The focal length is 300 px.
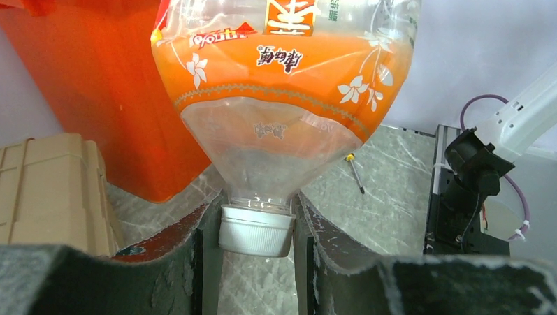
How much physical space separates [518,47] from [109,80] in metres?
0.761

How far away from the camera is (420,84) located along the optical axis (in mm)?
745

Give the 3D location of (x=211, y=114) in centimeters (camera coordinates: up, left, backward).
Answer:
(1.7, 2.6, -11.7)

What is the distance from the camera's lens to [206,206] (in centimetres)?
11.6

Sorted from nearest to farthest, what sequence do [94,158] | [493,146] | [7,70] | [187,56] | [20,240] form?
[187,56] → [20,240] → [94,158] → [493,146] → [7,70]

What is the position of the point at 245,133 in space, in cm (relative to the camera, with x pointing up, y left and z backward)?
(0.9, 1.3, -11.5)

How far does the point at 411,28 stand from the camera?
0.119 meters

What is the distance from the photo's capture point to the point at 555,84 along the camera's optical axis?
40.5 cm

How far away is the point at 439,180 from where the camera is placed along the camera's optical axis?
2.021ft

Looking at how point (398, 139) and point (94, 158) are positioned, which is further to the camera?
point (398, 139)

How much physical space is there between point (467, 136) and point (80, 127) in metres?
0.658

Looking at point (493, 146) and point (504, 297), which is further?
point (493, 146)

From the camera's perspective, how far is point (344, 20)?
0.110 meters

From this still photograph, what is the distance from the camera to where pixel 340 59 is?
0.108 metres

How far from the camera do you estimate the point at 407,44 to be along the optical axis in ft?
0.384

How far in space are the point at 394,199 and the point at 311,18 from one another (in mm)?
537

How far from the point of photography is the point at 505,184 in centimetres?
61.7

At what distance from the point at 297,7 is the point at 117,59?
1.149 ft

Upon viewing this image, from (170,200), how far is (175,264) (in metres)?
0.541

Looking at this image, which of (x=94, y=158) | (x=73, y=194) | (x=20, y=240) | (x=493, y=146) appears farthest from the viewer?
(x=493, y=146)

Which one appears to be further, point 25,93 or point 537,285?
point 25,93

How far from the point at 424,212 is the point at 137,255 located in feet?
1.918

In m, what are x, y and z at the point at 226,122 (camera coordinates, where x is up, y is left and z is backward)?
(0.013, 0.020, -0.116)
